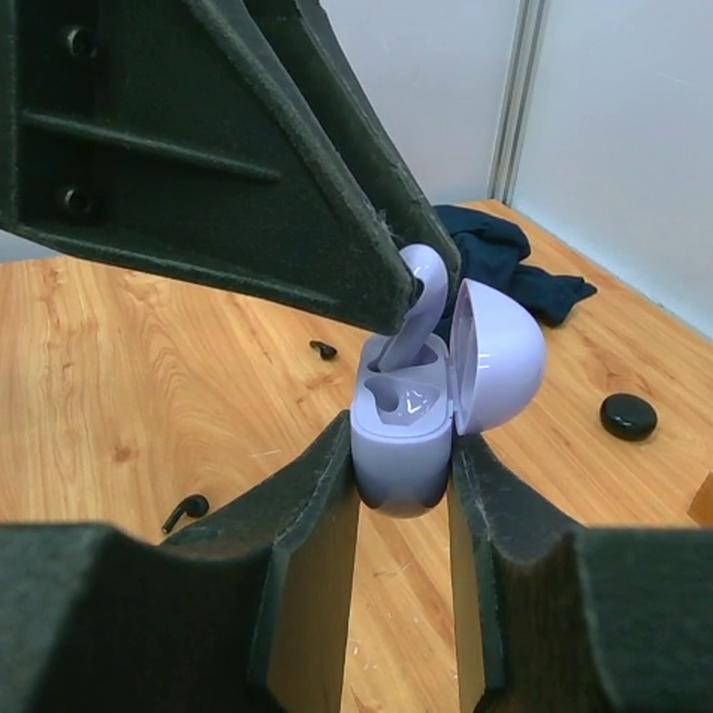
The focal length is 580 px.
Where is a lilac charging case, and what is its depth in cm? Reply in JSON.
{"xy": [420, 387], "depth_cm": 12.2}
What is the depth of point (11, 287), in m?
0.592
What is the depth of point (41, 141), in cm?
10.8
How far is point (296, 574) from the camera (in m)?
0.071
